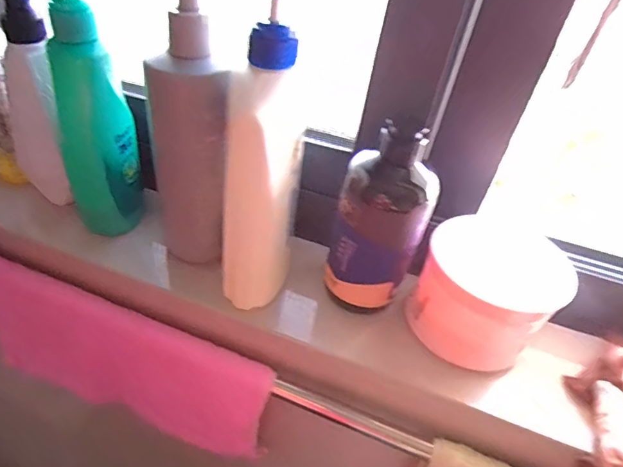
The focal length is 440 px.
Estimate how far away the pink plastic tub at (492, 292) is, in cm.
37.0
